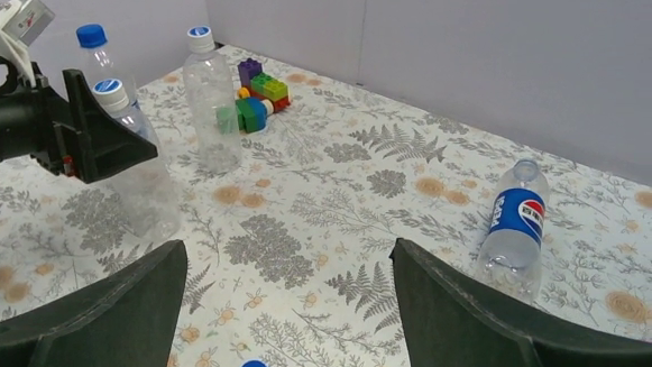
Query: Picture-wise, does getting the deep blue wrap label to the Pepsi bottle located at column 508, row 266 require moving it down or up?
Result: down
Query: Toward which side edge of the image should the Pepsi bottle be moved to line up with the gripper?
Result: left
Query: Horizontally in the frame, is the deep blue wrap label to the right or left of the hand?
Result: right
